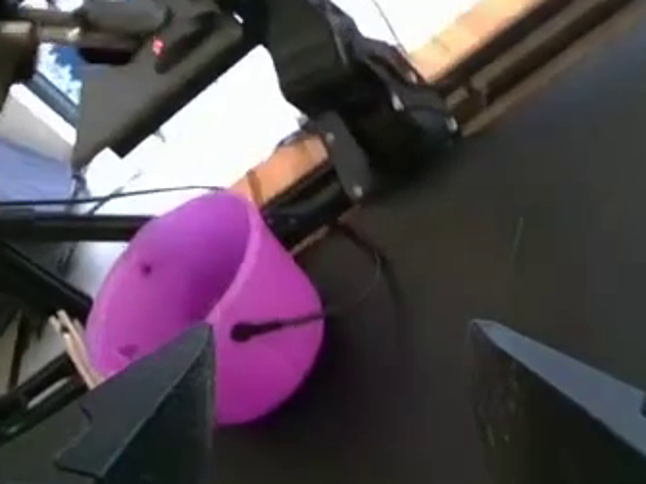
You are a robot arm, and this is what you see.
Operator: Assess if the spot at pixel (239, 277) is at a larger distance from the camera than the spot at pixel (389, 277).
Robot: no
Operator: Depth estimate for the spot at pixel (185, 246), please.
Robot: 57.0 cm
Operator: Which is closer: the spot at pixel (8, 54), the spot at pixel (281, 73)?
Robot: the spot at pixel (8, 54)
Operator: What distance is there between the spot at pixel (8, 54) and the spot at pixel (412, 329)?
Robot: 33.8 cm
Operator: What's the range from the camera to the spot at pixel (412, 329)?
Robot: 49.0 cm
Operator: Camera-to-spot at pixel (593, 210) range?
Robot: 46.4 cm
